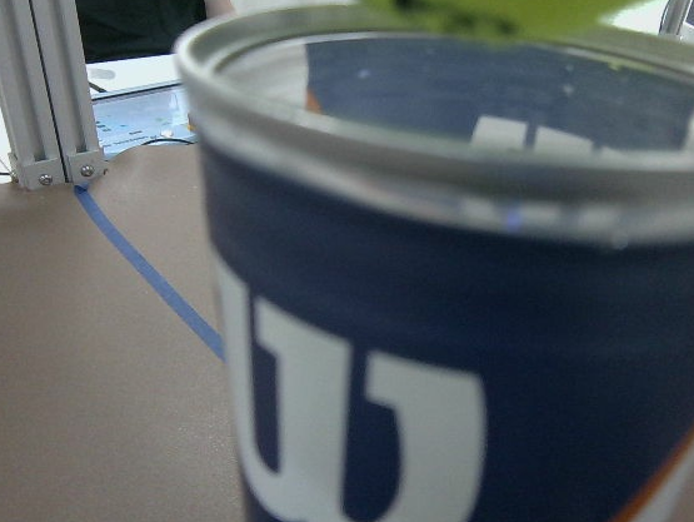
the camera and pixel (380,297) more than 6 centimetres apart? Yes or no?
yes
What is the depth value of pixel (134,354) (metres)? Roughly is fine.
about 0.34 metres
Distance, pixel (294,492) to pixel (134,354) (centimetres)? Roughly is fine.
about 21 centimetres
